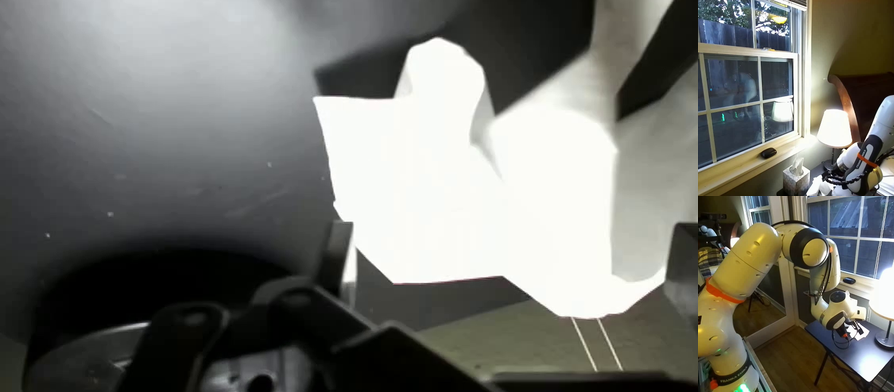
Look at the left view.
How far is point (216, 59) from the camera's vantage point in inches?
6.60

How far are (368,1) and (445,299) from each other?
0.624ft

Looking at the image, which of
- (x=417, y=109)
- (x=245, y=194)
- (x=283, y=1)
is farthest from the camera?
(x=245, y=194)

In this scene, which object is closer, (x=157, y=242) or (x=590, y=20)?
(x=590, y=20)

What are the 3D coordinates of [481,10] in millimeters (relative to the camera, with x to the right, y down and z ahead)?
(38, -54, 165)

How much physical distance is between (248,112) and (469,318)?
0.20 m

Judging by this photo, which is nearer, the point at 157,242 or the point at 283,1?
the point at 283,1

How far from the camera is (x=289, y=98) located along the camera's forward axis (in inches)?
7.17

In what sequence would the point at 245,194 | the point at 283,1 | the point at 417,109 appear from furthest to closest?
the point at 245,194
the point at 417,109
the point at 283,1

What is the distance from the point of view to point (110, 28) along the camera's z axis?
156mm

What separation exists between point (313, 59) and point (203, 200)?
0.07 m

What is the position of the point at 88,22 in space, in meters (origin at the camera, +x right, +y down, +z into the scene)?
(-0.066, -0.044, 0.154)

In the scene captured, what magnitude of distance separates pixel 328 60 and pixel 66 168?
0.304 ft

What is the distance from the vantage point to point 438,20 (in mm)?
165

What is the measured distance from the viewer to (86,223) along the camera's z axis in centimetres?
21.9

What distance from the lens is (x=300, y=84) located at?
0.18m

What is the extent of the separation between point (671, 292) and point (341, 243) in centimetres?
9.1

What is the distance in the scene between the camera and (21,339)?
27.9cm

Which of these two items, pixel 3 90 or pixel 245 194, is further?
pixel 245 194

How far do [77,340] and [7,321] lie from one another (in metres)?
0.07

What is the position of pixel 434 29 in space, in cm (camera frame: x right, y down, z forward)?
(2.5, -4.9, 16.8)

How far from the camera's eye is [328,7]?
0.16 meters

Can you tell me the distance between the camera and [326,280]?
12.8 cm
